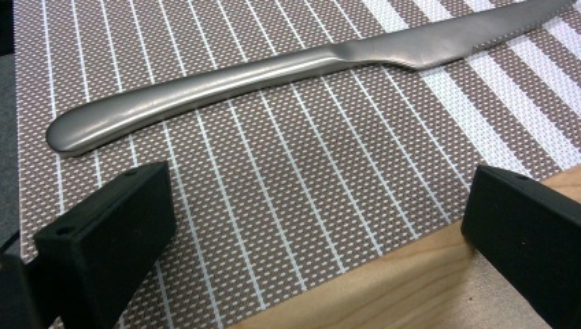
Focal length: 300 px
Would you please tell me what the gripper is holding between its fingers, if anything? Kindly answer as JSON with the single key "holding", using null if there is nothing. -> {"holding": null}
So how far away from us is pixel <436, 111> in this picture? -> 0.114 metres.
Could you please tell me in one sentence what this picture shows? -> A metal table knife lies on a brown and white striped woven placemat at the edge of a light wooden surface, with two black gripper fingers in the foreground.
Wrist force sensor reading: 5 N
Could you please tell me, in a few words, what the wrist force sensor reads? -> It reads 5 N.
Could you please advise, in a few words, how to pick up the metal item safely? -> By the handle, avoiding the blade.
Pixel <266, 28> — depth? -> 0.133 metres.
